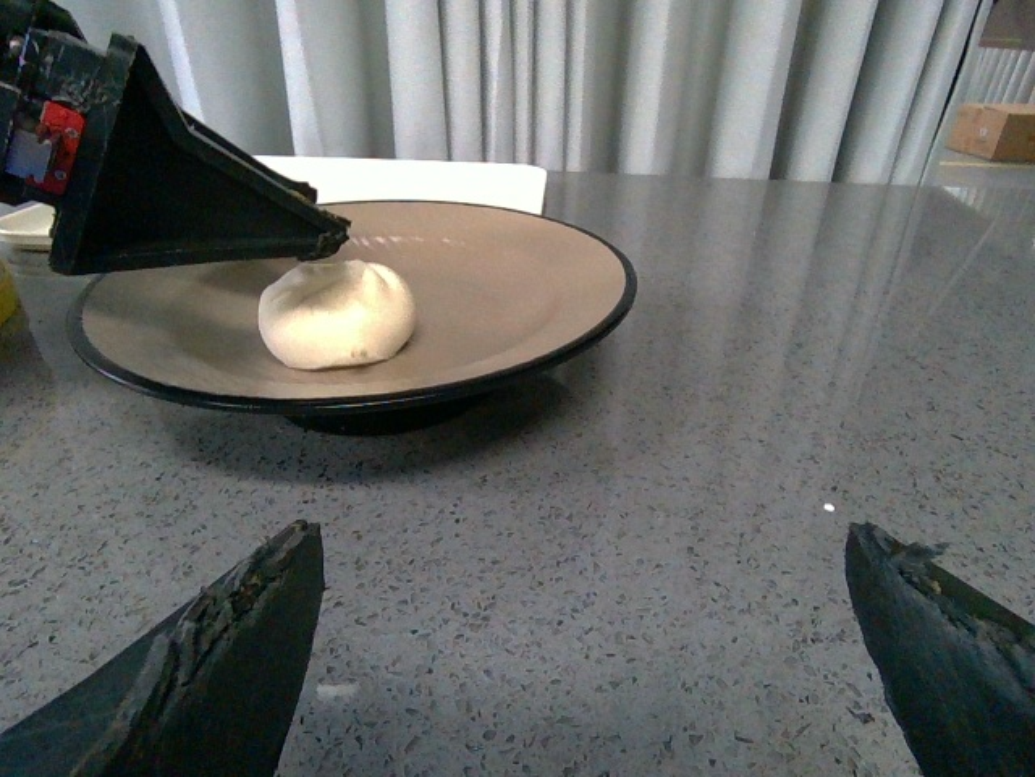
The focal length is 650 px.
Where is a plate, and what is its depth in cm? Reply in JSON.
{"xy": [519, 290], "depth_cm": 30.9}
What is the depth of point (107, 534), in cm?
20.6
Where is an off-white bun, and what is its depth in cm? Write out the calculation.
Pixel: (332, 314)
Edge pixels: (259, 314), (414, 314)
Size in pixels = 414 − 259 = 155 px
True size ≈ 5.9 cm
Depth = focal length × true size ÷ size in pixels = 650 × 5.9 ÷ 155 = 24.7 cm
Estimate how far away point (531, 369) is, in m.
0.200
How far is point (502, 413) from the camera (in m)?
0.270
